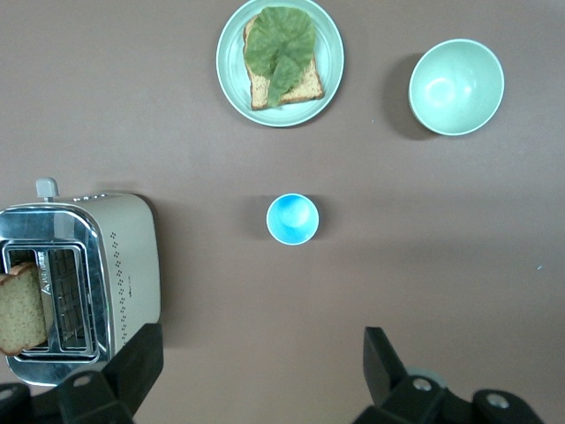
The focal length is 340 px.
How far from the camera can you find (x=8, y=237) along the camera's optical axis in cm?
42.2

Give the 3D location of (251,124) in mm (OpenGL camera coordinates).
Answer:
(-57, 151, -571)

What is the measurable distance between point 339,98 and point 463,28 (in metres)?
0.22

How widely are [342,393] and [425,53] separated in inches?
23.30

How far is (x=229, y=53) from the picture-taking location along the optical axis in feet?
1.78

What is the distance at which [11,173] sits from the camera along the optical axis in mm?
603

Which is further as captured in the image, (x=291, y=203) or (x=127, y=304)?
(x=291, y=203)

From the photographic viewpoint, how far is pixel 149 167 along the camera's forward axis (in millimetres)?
589

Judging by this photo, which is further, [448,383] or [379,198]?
[448,383]

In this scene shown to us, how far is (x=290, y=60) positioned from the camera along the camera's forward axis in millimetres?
518

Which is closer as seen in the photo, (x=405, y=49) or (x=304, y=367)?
(x=405, y=49)

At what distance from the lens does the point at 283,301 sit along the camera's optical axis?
0.61 meters

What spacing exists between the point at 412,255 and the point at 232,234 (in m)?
0.31

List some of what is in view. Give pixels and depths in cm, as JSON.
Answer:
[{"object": "toaster", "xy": [134, 265], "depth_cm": 51.0}]

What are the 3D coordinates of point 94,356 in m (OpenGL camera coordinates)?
(-0.258, -0.189, -0.457)

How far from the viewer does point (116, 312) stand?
1.505 ft

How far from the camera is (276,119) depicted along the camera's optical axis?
21.89 inches

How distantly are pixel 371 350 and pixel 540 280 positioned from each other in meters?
0.61
